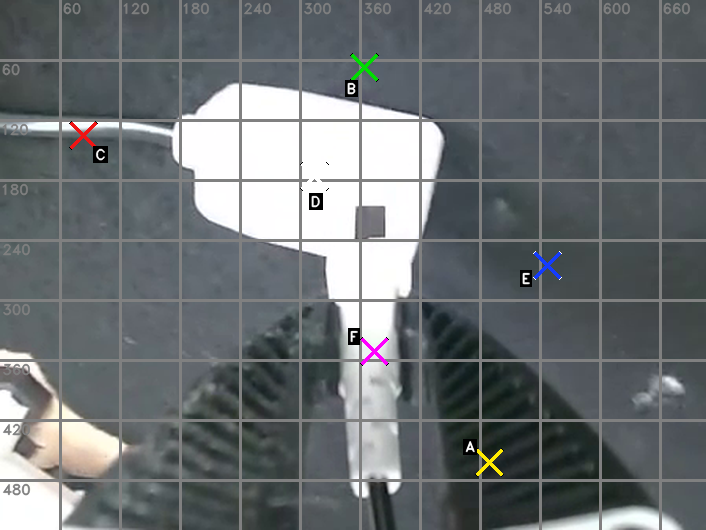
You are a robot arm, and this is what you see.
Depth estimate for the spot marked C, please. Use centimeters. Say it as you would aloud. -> seventeen centimetres
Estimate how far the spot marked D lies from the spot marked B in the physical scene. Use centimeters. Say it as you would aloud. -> three centimetres
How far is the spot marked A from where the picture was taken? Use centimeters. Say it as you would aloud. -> nine centimetres
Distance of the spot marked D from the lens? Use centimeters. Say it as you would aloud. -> fifteen centimetres
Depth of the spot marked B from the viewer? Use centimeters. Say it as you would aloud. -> fifteen centimetres
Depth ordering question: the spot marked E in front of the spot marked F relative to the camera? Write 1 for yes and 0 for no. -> 0
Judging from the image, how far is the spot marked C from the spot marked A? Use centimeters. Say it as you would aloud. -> thirteen centimetres
